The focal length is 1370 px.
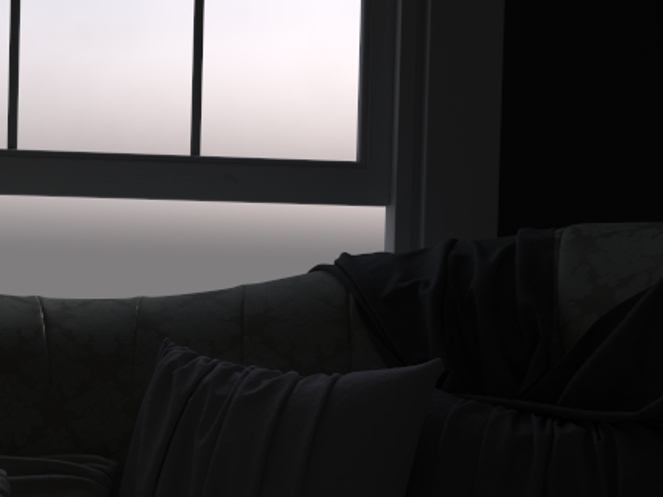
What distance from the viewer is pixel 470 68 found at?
3.26 metres

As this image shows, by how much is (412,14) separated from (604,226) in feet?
2.75

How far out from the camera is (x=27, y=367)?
99.7 inches

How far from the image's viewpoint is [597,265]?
2.57 meters

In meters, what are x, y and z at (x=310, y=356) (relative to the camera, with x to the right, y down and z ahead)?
(-0.04, 0.21, 2.61)

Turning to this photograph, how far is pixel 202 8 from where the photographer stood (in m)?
3.23

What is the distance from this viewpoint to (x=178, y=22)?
323 centimetres

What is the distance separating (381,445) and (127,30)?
4.54 ft

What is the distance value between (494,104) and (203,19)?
0.71 m

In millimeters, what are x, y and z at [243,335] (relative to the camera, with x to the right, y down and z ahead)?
(-169, 167, 2637)

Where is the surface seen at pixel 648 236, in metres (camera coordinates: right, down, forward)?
(0.58, -0.02, 2.59)

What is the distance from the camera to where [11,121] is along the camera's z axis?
3.14m

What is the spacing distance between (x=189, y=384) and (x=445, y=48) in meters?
1.22

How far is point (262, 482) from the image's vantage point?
2.23m

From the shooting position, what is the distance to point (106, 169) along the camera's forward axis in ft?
10.4

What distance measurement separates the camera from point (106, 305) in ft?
8.84
